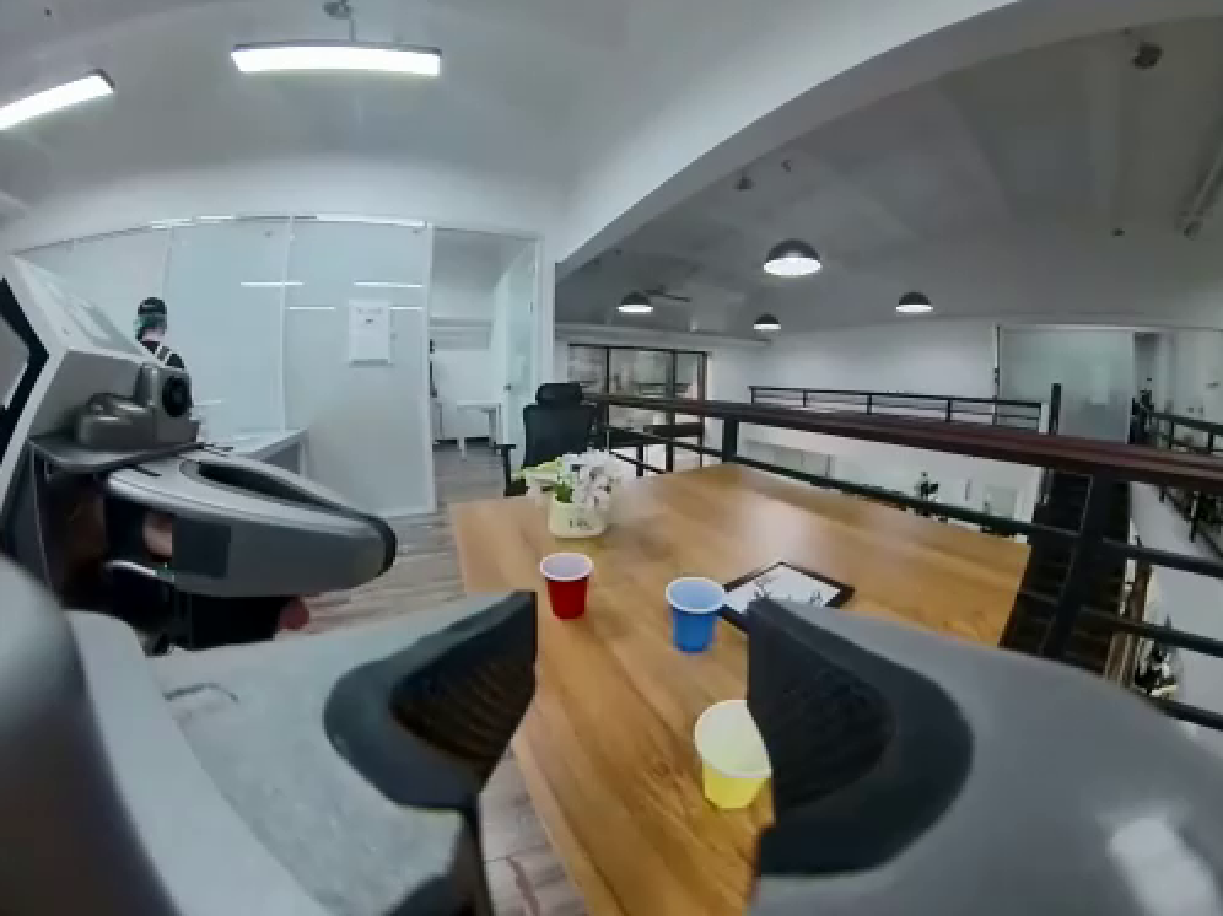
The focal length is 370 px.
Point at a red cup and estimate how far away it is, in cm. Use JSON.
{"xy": [566, 570], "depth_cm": 52.9}
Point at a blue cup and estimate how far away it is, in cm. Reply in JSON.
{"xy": [698, 602], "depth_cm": 45.4}
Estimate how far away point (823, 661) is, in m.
0.06
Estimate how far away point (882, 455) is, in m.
5.30
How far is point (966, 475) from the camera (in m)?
4.18
